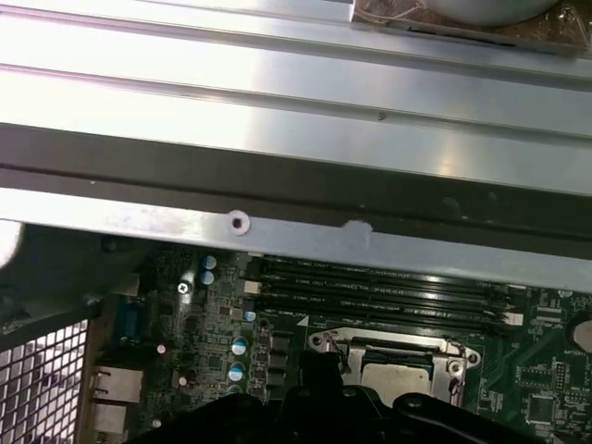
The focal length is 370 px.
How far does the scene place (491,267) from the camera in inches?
2.77

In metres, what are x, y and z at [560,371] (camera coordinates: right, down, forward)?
(0.161, 0.088, 0.219)

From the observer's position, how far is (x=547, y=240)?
70mm

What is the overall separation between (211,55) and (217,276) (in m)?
0.148

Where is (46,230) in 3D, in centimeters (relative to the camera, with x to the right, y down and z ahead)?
(-6.6, 0.1, 9.7)

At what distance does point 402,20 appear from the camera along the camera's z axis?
0.788 ft

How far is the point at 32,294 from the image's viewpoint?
4.08 inches

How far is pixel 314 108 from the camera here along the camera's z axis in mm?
249

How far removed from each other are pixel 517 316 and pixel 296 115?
181 mm

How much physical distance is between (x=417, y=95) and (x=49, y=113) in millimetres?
248

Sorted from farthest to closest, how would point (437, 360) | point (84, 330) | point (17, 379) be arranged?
point (437, 360) > point (84, 330) > point (17, 379)

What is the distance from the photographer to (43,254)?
0.324 ft

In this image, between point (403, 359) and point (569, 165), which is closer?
point (403, 359)

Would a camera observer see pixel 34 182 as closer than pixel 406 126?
Yes

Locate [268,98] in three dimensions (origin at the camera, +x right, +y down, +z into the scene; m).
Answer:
(-0.017, -0.086, 0.247)

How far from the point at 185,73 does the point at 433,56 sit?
16.9 cm

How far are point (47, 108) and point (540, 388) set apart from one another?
35.9cm

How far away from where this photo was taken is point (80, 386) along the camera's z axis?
179mm

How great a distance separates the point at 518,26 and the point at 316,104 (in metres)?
0.144

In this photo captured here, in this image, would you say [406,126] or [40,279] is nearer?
[40,279]

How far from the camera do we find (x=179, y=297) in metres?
0.217

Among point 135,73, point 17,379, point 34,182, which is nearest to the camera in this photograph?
point 34,182

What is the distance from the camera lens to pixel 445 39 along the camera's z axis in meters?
0.250
